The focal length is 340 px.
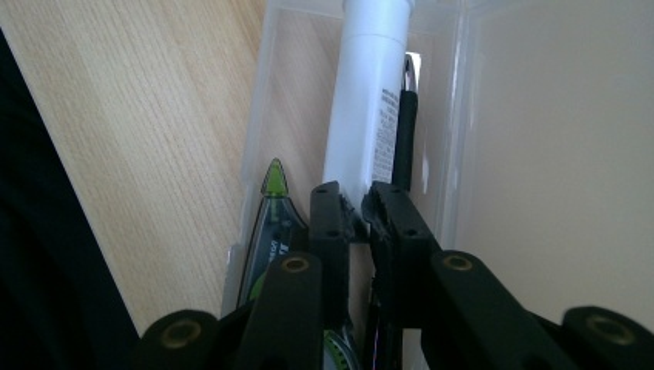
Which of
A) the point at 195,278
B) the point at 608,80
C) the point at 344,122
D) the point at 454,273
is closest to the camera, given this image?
the point at 454,273

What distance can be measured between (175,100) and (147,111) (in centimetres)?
1.1

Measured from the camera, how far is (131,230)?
12.7 cm

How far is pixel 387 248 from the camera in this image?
80 millimetres

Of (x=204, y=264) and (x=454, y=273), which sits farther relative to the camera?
(x=204, y=264)

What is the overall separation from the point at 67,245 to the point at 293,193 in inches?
4.33

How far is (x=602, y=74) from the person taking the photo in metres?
0.149

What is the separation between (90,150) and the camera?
0.127 metres

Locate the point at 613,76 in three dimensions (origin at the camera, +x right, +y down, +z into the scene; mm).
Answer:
(128, -49, 149)

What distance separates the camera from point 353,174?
0.101 meters

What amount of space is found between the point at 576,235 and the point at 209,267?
15.4 centimetres

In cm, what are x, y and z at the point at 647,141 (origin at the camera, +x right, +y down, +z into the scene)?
(14.3, -2.0, 14.9)

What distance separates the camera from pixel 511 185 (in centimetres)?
14.2

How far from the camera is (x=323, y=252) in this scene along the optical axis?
0.074 meters

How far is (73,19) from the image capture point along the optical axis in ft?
0.421

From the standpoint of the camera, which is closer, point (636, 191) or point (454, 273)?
point (454, 273)

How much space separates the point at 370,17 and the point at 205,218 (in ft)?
0.300
